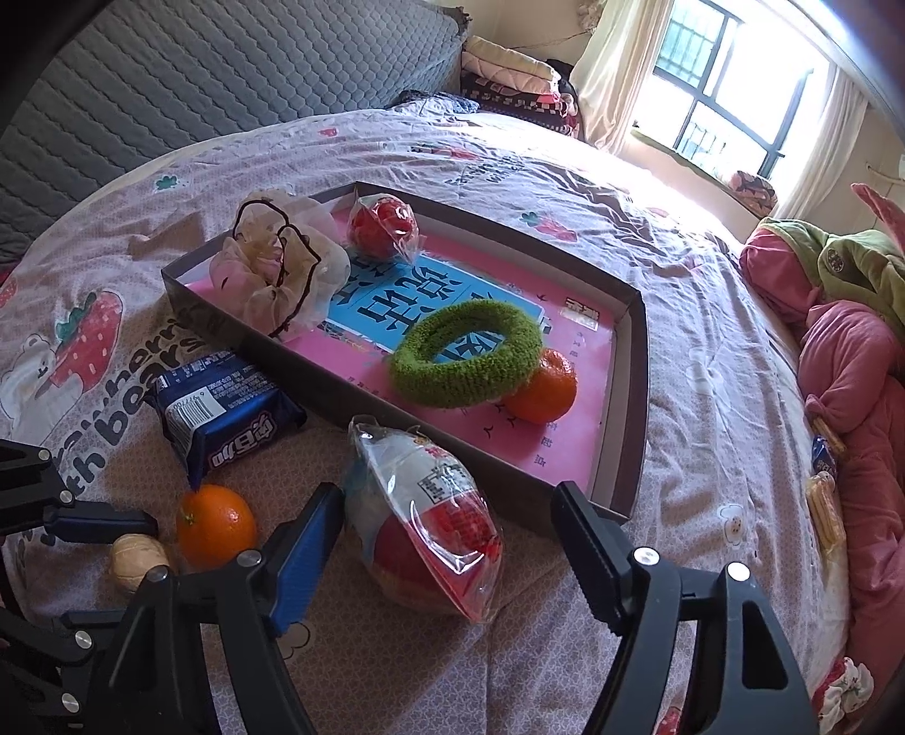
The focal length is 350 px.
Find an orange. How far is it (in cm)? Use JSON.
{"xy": [542, 399], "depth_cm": 15.9}
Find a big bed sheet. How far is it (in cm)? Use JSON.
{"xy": [721, 496], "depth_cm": 17.7}
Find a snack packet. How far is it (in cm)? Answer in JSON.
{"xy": [419, 519], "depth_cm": 9.4}
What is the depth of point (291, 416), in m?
0.14
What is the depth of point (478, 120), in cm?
90.0
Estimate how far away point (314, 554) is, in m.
0.08
